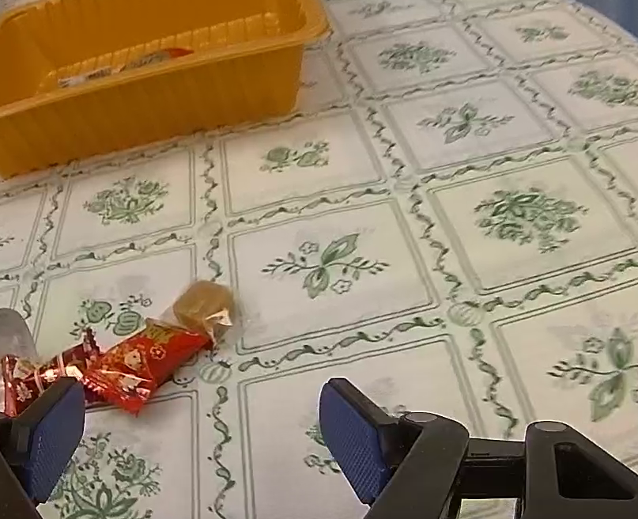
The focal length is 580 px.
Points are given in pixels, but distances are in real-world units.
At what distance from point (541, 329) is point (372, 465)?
0.143 metres

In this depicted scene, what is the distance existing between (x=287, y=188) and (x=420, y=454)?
233 mm

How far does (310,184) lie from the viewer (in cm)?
30.6

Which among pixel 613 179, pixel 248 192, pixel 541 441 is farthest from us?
pixel 248 192

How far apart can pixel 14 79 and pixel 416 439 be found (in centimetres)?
46.0

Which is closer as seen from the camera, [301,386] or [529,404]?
[529,404]

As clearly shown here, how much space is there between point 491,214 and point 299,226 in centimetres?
9.2

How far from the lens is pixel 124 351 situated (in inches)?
8.57

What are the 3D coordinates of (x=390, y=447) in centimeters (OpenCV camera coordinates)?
(1.3, 3.2, 9.8)

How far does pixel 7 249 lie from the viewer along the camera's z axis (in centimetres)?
31.2

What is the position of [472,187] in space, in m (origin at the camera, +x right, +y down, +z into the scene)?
(0.077, -0.034, 0.285)

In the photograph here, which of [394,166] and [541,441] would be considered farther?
[394,166]

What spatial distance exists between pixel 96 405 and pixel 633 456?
0.680 feet

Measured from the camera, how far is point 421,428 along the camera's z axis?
96mm

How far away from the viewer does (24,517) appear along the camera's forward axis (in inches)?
2.35

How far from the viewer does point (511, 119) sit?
320 millimetres

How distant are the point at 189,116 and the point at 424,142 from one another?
0.465 feet

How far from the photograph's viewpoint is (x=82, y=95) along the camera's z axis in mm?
314

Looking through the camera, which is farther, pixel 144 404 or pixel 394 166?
pixel 394 166

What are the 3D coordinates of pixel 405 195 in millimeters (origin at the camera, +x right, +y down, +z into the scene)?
(43, -31, 290)

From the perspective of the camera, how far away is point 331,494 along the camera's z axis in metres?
0.187

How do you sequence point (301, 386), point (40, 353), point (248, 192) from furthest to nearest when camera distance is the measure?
point (248, 192)
point (40, 353)
point (301, 386)

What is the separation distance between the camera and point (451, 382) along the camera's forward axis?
8.33 inches
